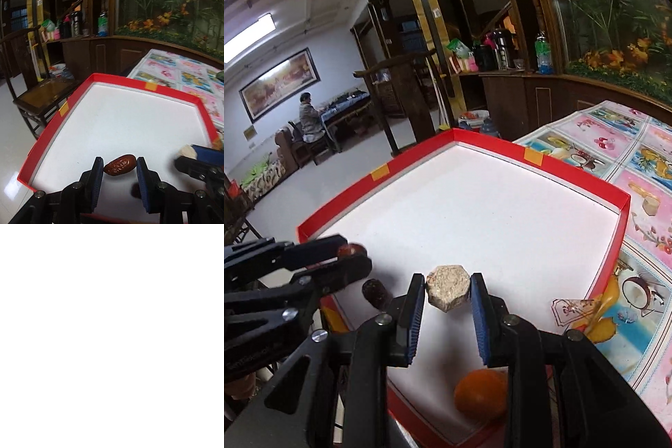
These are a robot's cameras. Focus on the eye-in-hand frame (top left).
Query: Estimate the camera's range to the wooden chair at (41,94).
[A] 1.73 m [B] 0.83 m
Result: B
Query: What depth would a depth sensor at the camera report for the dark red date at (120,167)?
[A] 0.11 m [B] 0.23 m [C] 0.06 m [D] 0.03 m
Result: A
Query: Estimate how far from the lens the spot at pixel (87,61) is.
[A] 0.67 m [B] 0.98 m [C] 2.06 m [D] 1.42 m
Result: D
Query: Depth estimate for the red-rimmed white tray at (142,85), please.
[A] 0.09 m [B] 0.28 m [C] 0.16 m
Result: B
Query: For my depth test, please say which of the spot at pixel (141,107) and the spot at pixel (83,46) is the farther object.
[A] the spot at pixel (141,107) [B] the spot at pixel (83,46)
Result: B
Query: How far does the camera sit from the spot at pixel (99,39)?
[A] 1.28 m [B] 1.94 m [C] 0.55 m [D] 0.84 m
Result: A
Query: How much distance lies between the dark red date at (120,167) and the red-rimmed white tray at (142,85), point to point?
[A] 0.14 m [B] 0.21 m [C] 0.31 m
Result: B
